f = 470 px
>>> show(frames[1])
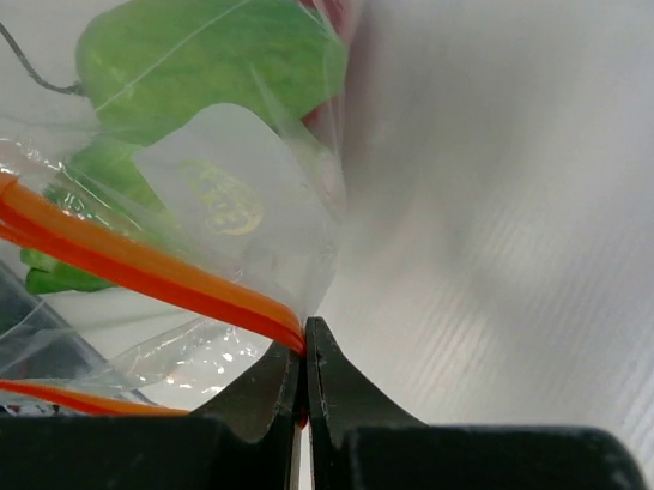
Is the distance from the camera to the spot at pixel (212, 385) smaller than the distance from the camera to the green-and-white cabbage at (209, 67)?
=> no
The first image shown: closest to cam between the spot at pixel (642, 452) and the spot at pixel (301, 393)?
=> the spot at pixel (301, 393)
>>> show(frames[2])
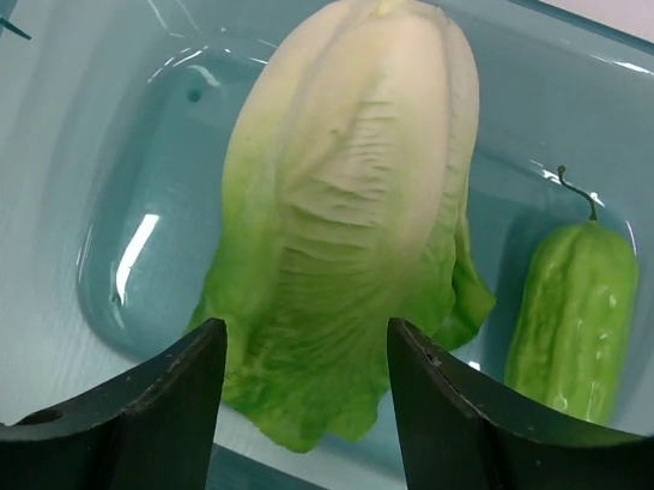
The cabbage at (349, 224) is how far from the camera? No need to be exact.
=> 6 in
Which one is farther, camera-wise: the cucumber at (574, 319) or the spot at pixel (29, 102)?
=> the spot at pixel (29, 102)
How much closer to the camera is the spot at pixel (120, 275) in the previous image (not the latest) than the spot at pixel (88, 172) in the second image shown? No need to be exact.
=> 7 in
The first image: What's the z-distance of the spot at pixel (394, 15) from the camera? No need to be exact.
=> 11 in
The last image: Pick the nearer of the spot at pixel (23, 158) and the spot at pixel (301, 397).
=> the spot at pixel (301, 397)
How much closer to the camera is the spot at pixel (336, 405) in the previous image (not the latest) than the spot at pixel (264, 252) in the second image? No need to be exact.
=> 3 in
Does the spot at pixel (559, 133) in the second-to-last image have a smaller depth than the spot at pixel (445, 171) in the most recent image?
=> no
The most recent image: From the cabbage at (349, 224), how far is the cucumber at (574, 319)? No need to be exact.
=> 5 in
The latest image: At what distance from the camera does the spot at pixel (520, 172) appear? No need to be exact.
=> 10 in
